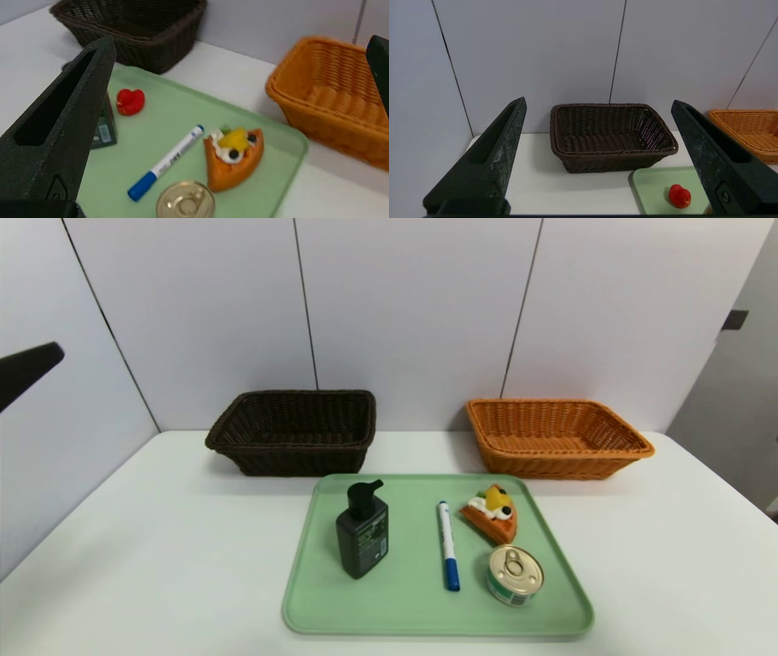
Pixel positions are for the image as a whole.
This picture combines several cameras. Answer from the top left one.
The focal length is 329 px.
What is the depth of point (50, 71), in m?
0.642
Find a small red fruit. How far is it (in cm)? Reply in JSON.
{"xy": [130, 101], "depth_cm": 52.6}
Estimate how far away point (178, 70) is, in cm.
64.1
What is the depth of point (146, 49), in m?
0.566
